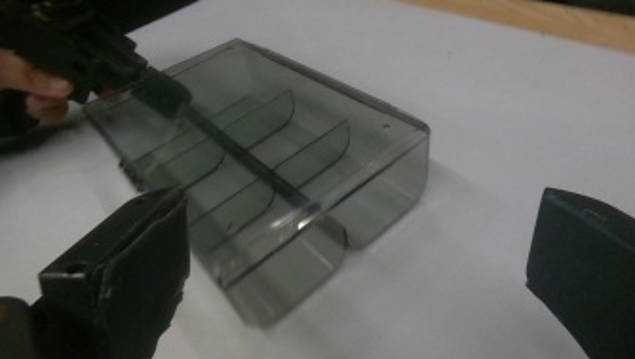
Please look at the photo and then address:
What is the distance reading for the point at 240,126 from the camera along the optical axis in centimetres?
29.6

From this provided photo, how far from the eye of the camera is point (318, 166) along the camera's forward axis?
0.253m

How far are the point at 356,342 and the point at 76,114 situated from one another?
1.084 ft

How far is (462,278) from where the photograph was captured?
0.634ft

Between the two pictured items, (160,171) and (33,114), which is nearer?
(160,171)

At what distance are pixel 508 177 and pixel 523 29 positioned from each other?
18.6 cm

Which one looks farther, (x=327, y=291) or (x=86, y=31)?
(x=86, y=31)

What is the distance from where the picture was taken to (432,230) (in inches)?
8.50

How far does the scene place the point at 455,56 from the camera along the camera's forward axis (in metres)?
0.337

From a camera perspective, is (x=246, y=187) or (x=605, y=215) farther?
(x=246, y=187)

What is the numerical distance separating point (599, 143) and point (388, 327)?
0.171m

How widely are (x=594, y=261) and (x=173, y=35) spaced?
1.582 ft

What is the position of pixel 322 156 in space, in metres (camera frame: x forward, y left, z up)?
(0.258, -0.003, 0.014)

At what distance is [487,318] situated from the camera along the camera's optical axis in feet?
0.582

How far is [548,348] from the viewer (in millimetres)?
164

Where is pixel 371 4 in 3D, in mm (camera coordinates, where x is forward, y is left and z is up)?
(438, -57, 185)

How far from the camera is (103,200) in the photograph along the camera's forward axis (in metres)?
0.280

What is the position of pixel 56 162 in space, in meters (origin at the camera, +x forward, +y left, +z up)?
(0.324, 0.206, 0.013)

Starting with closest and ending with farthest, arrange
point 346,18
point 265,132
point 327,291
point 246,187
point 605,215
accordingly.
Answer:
point 605,215, point 327,291, point 246,187, point 265,132, point 346,18

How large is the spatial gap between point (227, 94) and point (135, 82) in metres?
0.066

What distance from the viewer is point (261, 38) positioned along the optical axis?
422 mm

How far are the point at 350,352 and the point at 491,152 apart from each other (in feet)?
0.486

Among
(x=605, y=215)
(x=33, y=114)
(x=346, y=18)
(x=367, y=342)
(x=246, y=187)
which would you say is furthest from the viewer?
(x=346, y=18)
